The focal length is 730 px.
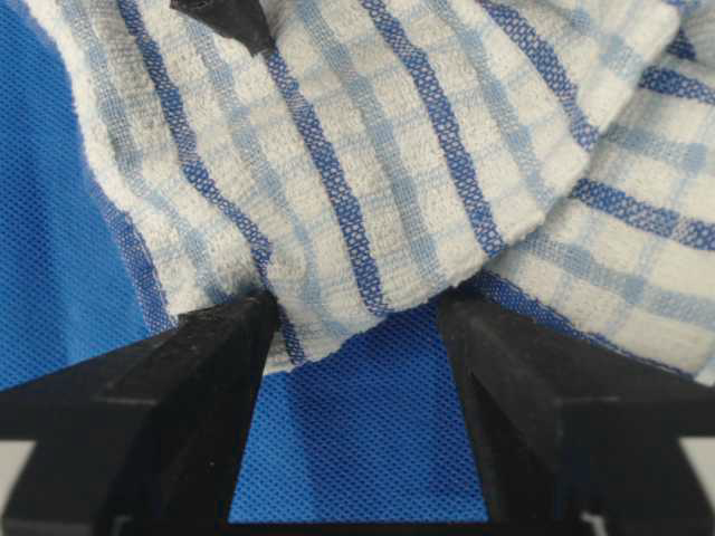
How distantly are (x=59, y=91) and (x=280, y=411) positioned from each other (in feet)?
0.31

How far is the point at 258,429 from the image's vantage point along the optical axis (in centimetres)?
17.0

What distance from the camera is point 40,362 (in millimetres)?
175

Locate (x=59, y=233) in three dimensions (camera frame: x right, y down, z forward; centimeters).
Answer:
(-7.2, -1.1, 17.7)

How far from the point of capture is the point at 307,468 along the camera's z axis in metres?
0.17

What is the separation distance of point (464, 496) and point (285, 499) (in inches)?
1.61

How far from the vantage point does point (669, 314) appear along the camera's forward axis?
6.04 inches

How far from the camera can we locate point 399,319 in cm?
16.8

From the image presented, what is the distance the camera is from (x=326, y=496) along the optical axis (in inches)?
6.59

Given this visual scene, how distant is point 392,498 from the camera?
0.546 ft

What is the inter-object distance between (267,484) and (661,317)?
9.5 cm

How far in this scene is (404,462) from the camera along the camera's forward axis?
16.7 centimetres

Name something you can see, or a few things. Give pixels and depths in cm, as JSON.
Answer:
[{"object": "bare tablecloth", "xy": [336, 448], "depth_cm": 16.8}]

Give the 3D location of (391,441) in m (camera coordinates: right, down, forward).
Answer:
(0.009, 0.038, 0.167)

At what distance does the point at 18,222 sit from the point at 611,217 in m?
0.14
